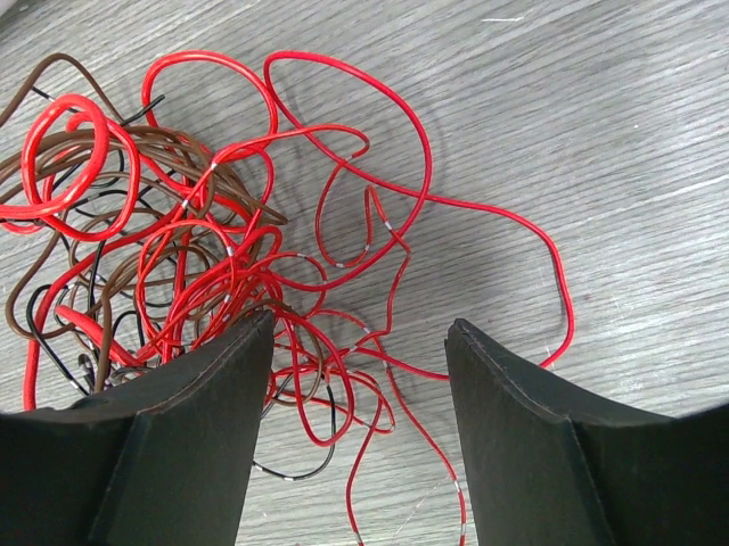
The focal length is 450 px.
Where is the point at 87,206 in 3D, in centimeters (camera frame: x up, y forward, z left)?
(2.9, 19.1, 12.1)

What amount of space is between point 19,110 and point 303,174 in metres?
0.132

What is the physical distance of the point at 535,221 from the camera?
0.495 ft

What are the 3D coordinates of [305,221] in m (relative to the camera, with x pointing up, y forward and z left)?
(0.019, 0.170, 0.023)

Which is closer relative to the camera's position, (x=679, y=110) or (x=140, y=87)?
(x=679, y=110)

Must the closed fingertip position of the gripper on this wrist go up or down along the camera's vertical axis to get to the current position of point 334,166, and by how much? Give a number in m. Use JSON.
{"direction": "up", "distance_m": 0.057}

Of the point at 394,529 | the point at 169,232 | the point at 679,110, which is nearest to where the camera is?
the point at 679,110

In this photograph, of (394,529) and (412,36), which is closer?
(412,36)

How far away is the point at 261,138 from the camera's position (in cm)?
15.5

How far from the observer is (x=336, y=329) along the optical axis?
0.175m

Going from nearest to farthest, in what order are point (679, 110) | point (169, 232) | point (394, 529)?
point (679, 110) < point (169, 232) < point (394, 529)

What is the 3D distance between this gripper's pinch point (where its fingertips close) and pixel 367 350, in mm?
26

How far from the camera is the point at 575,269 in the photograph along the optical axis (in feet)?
0.494

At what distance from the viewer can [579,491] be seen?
0.197ft

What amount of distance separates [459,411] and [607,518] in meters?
0.072

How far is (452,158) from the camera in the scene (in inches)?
6.04

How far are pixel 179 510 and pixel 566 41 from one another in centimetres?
16.2

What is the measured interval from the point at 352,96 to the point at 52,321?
172 mm

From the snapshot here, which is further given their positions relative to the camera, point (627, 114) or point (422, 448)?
point (422, 448)

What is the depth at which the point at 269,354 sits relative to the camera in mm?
147

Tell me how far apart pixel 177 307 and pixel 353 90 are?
0.321ft

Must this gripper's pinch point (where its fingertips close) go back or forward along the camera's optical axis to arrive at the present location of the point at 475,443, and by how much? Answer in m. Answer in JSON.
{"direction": "back", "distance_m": 0.040}

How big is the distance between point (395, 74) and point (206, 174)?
0.073m

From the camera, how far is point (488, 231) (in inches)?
6.10

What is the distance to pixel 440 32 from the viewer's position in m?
0.147

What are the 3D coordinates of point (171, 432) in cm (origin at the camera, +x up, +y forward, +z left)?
(-2.7, 7.3, 3.2)

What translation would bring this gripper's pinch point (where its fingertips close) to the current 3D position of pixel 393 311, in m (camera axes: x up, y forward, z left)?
(0.003, 0.019, -0.013)
